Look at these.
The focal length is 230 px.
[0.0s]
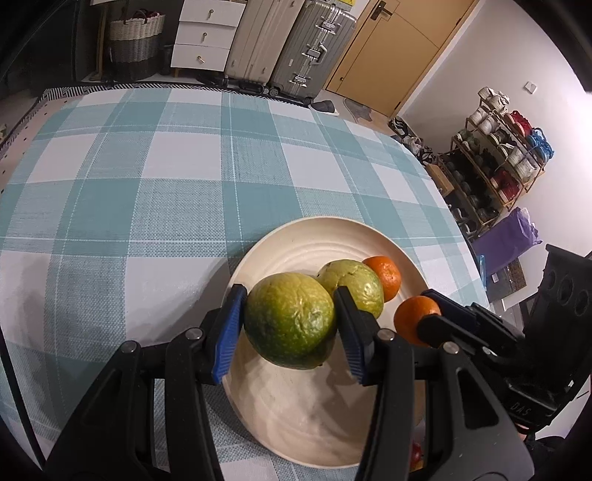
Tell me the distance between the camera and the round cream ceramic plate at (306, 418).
4.5 inches
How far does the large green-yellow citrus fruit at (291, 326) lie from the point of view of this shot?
3.6 inches
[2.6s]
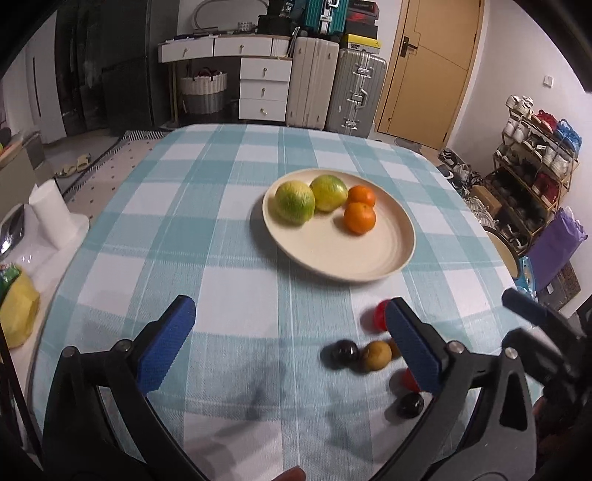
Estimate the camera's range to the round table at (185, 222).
10.5 inches
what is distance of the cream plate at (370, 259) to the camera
10.1 inches
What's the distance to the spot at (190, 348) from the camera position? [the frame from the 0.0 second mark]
2.6 inches
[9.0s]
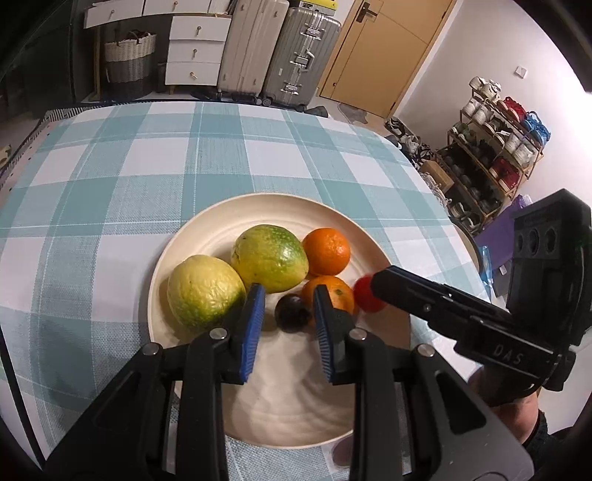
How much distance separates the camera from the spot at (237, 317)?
3.8 inches
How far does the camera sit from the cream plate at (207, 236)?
6.6 inches
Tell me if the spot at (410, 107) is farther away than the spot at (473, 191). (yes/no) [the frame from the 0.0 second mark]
Yes
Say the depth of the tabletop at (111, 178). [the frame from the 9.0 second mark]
7.2 inches
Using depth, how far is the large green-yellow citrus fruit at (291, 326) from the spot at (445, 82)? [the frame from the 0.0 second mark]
97.6 inches
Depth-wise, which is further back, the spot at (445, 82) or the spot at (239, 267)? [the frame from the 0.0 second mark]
The spot at (445, 82)
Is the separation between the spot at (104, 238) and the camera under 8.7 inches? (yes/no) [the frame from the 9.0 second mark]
Yes
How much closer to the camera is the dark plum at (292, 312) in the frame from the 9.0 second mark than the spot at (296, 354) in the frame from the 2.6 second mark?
1.5 inches
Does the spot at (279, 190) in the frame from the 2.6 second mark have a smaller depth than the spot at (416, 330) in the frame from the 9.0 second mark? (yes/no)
No
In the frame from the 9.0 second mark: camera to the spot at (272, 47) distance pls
39.7 inches
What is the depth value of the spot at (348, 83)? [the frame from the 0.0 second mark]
66.8 inches
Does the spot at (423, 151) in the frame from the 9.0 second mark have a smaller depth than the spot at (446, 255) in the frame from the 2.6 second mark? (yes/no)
No
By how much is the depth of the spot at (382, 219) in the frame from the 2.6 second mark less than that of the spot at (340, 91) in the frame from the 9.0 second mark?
57.9 inches
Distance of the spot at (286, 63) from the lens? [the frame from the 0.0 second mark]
43.0 inches
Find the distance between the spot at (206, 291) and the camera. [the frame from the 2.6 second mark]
8.1 inches
